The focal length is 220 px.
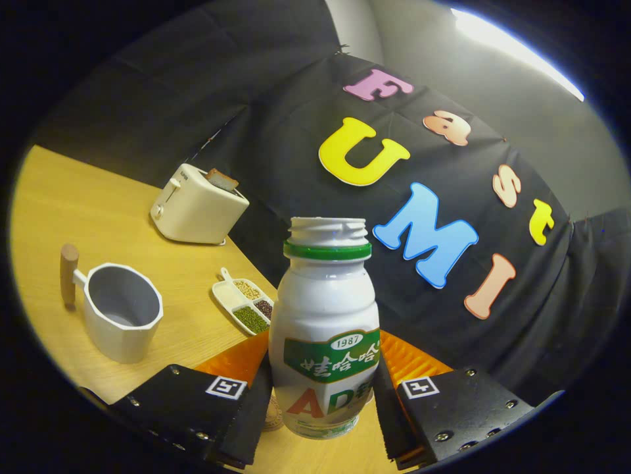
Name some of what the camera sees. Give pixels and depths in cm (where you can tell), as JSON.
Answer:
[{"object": "worktop", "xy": [98, 224]}, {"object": "coaster", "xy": [273, 413]}, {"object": "bottle", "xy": [325, 329], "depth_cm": 7.7}, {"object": "small white divided dish", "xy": [244, 308], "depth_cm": 35.1}, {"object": "orange ribbed mat", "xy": [407, 359], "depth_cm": 8.7}, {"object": "cream toaster", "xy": [198, 205], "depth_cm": 40.3}]

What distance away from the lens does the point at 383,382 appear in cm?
7.5

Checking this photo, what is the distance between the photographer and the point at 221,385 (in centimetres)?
5.9

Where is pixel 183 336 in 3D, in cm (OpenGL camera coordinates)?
(-17.6, -14.7, -21.6)

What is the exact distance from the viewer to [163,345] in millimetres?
176

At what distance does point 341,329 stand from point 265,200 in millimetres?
732

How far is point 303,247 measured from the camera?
85 mm

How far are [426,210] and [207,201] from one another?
646mm

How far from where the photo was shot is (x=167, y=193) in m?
0.386

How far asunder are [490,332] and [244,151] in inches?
51.65

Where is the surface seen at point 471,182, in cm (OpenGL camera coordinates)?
(57.4, 24.3, -62.4)

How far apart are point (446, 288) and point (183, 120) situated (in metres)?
1.172

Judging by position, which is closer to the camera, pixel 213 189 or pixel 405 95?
pixel 213 189

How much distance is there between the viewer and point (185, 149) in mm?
719

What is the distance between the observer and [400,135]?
0.685m

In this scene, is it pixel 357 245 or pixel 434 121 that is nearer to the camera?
pixel 357 245

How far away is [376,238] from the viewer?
2.217ft

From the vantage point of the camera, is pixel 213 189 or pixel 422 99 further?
pixel 422 99
